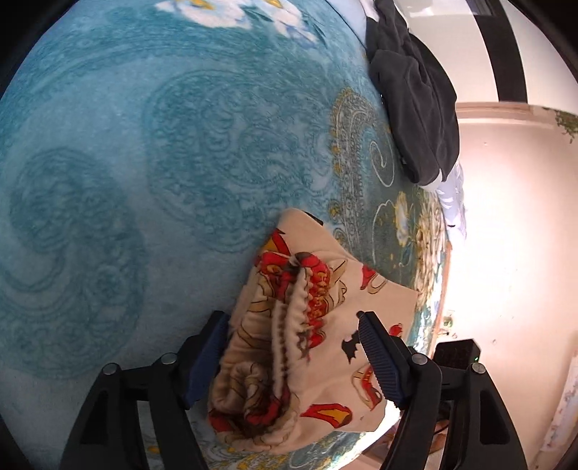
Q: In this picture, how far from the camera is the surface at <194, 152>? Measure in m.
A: about 0.097 m
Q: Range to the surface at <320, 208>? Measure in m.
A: about 0.166 m
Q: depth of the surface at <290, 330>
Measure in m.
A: about 0.102 m
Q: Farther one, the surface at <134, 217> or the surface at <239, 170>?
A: the surface at <239, 170>
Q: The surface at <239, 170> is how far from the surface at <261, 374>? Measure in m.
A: about 0.108 m
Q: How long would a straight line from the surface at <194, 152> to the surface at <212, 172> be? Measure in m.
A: about 0.014 m
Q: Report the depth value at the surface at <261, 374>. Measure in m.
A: about 0.098 m
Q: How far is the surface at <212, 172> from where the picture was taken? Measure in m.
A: about 0.105 m
